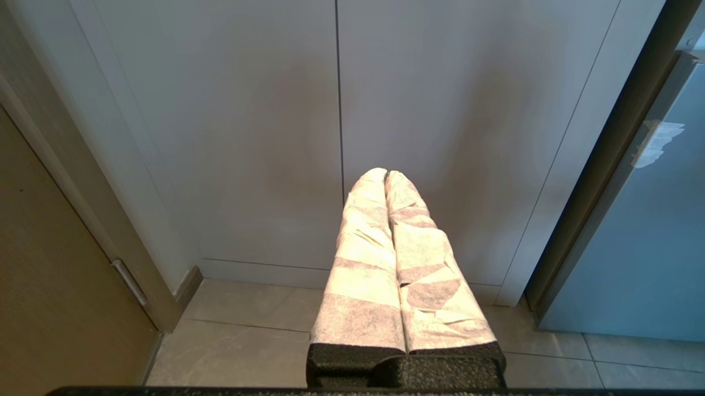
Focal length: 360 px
Q: Which one is deeper in the image, the point at (564, 149) or the point at (231, 269)?
A: the point at (231, 269) B: the point at (564, 149)
A: A
Q: I'd like the distance from the camera to the point at (376, 125).
A: 54.3 centimetres B: 37.8 centimetres C: 77.9 centimetres D: 26.4 centimetres
A: C
Q: Which one's nearer, the point at (65, 187) or the point at (136, 143)?
A: the point at (136, 143) B: the point at (65, 187)
A: B
Q: I want the one farther from the camera, the point at (497, 287) or the point at (502, 39).
A: the point at (502, 39) B: the point at (497, 287)
A: B
Q: The point at (376, 125) from the point at (564, 149), distance?
A: 40.0 centimetres B: 21.3 centimetres
A: A
Q: Give me the direct distance from the point at (497, 287) to the point at (502, 39).
A: 40.9 centimetres B: 72.1 centimetres C: 23.2 centimetres
A: B
